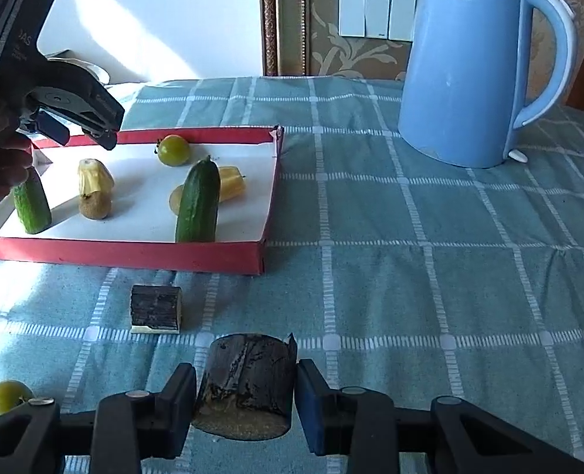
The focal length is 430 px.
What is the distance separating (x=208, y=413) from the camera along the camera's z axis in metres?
0.119

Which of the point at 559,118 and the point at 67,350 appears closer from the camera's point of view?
the point at 67,350

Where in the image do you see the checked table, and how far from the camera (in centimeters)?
(425, 276), 35.3 centimeters

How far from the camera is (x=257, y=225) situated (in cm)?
39.3

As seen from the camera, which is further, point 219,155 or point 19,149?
point 219,155

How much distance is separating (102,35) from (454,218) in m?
0.756

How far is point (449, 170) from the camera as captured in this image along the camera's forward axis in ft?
1.587

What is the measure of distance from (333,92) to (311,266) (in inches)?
14.45

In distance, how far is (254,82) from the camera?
67.3 cm

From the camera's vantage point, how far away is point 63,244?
0.335 meters

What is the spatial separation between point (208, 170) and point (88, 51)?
0.667m

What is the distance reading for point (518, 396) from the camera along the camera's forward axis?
26.9cm

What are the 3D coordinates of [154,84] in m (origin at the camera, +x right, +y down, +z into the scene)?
(-0.221, -0.257, 0.671)

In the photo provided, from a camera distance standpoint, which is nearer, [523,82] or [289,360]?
[289,360]

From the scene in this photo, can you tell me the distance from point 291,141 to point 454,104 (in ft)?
0.645

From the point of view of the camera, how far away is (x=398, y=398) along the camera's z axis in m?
0.270

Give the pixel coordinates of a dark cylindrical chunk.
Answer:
(246, 387)

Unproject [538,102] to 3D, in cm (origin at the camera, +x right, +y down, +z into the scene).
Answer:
(28.4, -15.6, 42.8)

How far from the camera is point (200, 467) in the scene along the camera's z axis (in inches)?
9.07
